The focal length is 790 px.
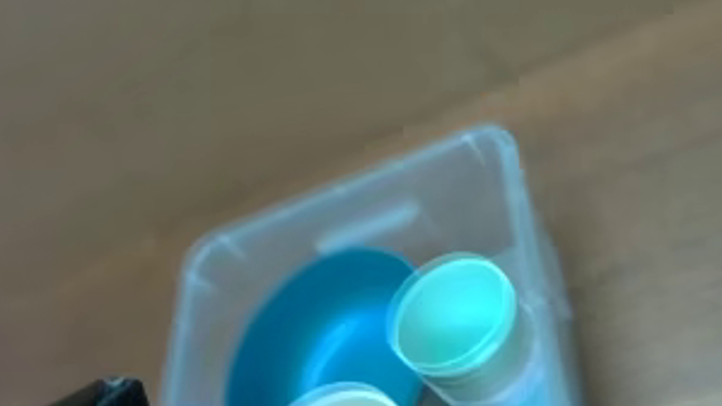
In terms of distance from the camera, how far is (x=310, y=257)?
0.631 meters

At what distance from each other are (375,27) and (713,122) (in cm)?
32.2

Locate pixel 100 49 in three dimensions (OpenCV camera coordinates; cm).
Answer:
(-23.4, -14.3, 76.6)

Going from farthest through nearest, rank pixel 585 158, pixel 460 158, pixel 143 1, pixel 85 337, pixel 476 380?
1. pixel 85 337
2. pixel 143 1
3. pixel 585 158
4. pixel 460 158
5. pixel 476 380

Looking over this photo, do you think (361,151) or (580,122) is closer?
(580,122)

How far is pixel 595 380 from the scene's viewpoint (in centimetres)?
54.7

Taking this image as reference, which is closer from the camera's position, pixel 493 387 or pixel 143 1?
pixel 493 387

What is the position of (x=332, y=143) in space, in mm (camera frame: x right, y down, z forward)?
(-27, -64, 858)

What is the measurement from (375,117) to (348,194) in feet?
0.831

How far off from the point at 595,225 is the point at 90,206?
575 millimetres

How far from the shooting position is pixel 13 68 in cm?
78.7

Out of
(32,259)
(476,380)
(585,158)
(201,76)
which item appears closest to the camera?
(476,380)

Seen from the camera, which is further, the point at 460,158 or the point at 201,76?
the point at 201,76

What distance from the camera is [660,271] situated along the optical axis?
56.3cm

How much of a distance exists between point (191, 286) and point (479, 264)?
0.253 metres

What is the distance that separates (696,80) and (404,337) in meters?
0.362

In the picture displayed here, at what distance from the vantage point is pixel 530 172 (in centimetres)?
69.0

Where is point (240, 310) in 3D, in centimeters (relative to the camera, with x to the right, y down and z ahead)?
(-8.9, 8.2, 64.8)

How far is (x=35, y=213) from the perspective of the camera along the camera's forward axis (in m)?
0.946

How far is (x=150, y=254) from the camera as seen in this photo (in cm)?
93.1

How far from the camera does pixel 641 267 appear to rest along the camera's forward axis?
1.885 ft

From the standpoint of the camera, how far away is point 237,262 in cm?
63.9

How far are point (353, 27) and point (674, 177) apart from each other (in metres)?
0.327
